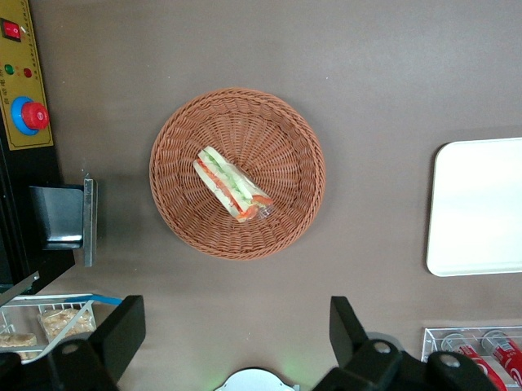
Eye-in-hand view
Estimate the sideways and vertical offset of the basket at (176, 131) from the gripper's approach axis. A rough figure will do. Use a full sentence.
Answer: The in-plane displacement from the gripper axis to the basket at (176, 131) amounts to 5 in to the left and 4 in up.
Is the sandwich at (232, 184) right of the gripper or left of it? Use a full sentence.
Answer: With the gripper as reference, the sandwich at (232, 184) sits to the left.
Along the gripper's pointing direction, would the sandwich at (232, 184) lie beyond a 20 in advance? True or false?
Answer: false
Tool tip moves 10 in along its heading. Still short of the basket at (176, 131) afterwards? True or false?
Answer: true
